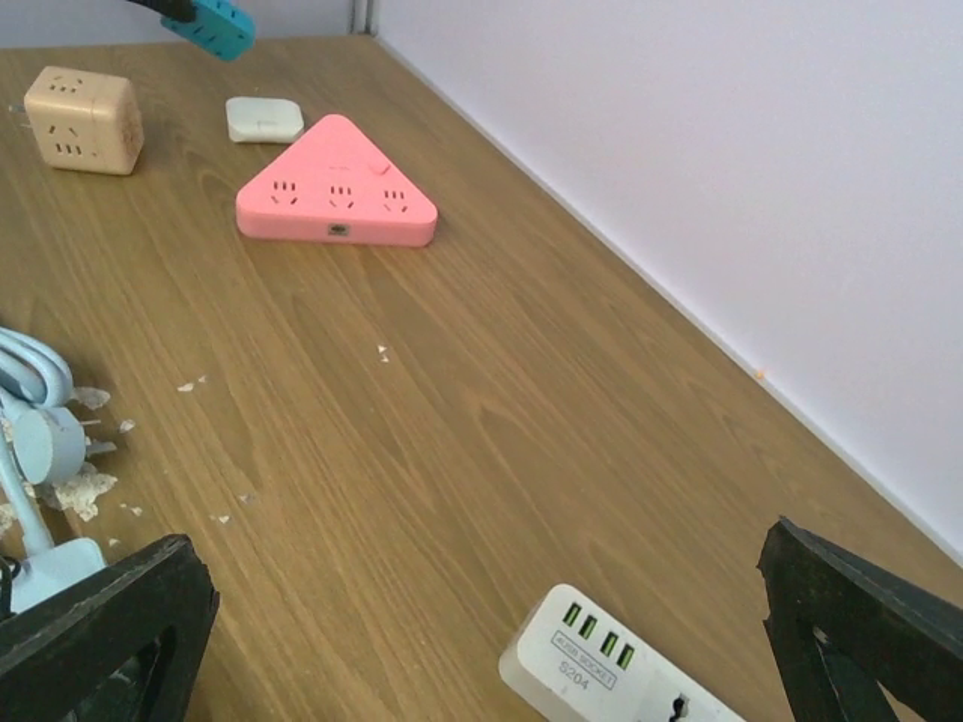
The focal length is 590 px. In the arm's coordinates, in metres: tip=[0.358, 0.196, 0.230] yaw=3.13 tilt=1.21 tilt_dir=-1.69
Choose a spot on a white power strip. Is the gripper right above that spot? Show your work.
White power strip: pixel (574, 662)
Where the gripper would land: below the picture
Error right in the picture ≈ 0.093 m
Error up in the picture ≈ 0.041 m
Picture right, in the arm's axes = (cos(yaw), sin(yaw)) = (cos(3.13), sin(3.13)) = (-1.000, 0.012)
Picture up, in the arm's axes = (-sin(yaw), cos(yaw)) = (-0.012, -1.000)
Move = error right · picture right + error up · picture up = 0.093 · (-1.000, 0.012) + 0.041 · (-0.012, -1.000) = (-0.093, -0.040) m
Target = tip + move = (0.358, 0.196) + (-0.093, -0.040) = (0.265, 0.156) m
Length of the move = √((-0.093)² + (-0.040)²) = 0.101 m
Lined up (within 0.02 m)? 0.101 ≥ 0.02, so no
